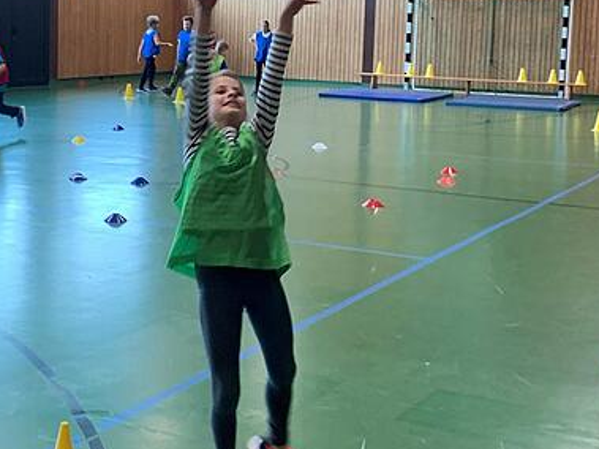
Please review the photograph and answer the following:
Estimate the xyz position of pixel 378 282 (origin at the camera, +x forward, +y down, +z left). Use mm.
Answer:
(8690, 420, -573)

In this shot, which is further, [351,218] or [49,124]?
[49,124]

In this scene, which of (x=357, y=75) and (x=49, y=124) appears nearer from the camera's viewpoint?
(x=49, y=124)

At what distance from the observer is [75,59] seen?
94.5 feet

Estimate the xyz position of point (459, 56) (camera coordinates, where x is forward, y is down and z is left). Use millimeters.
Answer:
(28863, -4059, -3835)

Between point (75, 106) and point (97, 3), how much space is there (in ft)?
26.0

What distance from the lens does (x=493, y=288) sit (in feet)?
28.2

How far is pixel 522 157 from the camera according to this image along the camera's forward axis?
16.1 metres

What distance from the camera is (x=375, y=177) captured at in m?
13.8

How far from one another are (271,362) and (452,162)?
1135 centimetres

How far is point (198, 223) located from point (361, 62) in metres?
26.6

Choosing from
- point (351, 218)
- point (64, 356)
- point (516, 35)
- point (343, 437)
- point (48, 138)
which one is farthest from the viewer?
point (516, 35)

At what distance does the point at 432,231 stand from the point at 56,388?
17.4 ft

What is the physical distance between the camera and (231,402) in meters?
4.26

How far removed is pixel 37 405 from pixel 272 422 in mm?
1780

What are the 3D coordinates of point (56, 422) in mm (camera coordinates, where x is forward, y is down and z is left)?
(5533, 939, 1150)

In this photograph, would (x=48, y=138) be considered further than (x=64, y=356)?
Yes

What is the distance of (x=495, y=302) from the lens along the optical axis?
8189mm

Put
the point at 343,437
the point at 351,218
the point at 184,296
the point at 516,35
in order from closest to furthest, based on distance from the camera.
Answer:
the point at 343,437, the point at 184,296, the point at 351,218, the point at 516,35

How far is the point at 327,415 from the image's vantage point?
19.1 feet

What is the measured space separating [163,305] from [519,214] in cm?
500

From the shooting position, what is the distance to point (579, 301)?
27.2ft

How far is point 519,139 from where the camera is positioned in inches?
721
